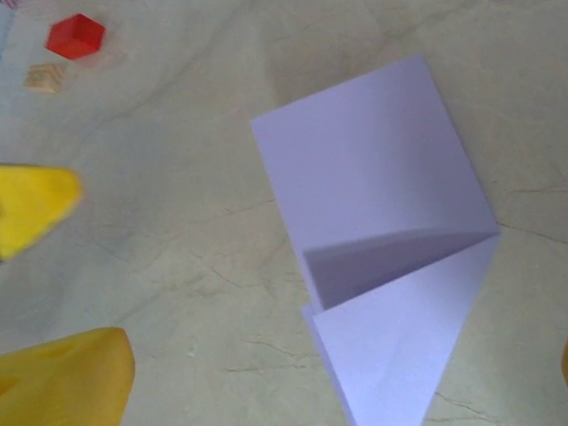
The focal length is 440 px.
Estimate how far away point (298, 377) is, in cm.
23.4
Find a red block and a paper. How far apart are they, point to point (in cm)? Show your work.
Red block: pixel (75, 38), depth ≈ 44.6 cm
Paper: pixel (392, 227), depth ≈ 20.9 cm
Offset in the image plane ≈ 34.6 cm
Depth offset = 44.6 − 20.9 = 23.7 cm
Total distance = √(offset in the image plane² + depth offset²) = √(34.6² + 23.7²) = 41.9 cm
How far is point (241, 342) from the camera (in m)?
0.262
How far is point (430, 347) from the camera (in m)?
0.195
